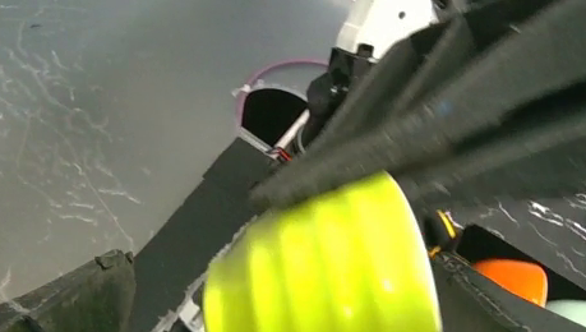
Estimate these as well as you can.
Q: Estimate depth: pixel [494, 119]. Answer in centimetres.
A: About 12.2 centimetres
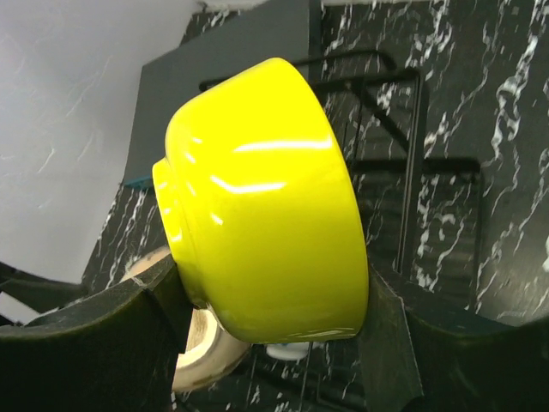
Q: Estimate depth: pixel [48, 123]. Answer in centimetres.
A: About 76.6 centimetres
